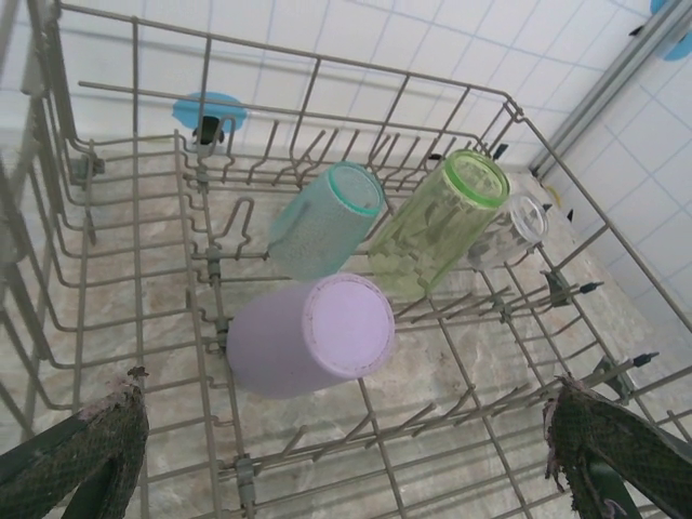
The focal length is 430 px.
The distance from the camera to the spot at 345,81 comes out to 56.3 centimetres.
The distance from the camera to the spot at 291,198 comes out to 52.8 centimetres.
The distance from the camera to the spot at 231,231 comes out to 46.2 centimetres.
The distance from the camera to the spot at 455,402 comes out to 42.4 centimetres.
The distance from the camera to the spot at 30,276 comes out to 35.7 centimetres.
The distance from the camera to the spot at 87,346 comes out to 33.9 centimetres.
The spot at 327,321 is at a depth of 23.6 centimetres.
